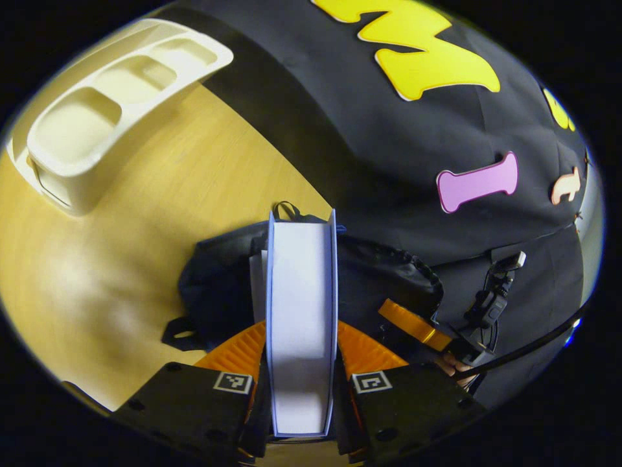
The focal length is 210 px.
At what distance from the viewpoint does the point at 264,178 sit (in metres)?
0.441

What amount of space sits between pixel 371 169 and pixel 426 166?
14.3cm

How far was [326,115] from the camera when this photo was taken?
346 millimetres

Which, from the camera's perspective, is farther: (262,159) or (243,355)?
(262,159)

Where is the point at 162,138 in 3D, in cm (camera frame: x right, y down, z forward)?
(-24.8, -18.4, 24.2)

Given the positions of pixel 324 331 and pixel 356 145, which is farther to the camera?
pixel 356 145

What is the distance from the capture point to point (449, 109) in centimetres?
26.7

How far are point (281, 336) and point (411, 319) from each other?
194 millimetres

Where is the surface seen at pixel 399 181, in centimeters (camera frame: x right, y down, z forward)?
(23.2, -15.5, 48.8)

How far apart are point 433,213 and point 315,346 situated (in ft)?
2.001

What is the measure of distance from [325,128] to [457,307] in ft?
2.280

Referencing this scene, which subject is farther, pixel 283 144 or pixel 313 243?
pixel 283 144

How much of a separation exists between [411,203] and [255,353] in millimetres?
609

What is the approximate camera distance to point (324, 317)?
10.5cm

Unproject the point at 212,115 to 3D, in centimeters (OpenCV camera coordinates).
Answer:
(-20.1, -28.2, 32.5)

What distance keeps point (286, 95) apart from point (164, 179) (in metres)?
0.283

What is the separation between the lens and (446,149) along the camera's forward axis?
0.364 metres

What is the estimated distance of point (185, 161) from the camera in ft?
0.929

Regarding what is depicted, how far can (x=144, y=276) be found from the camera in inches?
8.38

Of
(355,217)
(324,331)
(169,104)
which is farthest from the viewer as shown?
(355,217)

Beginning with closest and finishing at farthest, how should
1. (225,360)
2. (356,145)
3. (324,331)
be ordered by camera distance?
(225,360), (324,331), (356,145)

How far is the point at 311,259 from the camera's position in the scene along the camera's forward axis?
0.383 feet

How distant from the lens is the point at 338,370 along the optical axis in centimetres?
8.4
